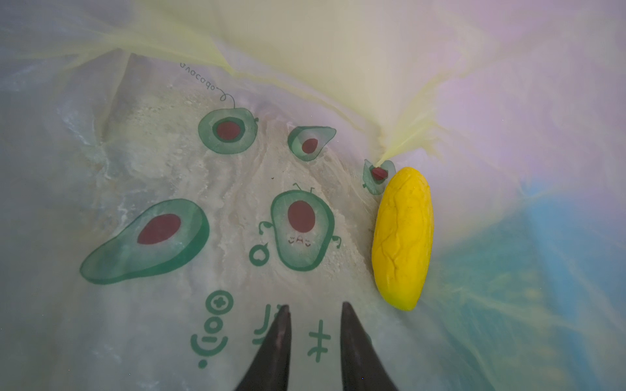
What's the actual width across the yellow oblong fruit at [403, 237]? 5.2 cm
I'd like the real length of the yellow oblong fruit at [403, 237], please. 11.9 cm
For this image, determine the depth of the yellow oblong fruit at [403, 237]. 18.5 cm
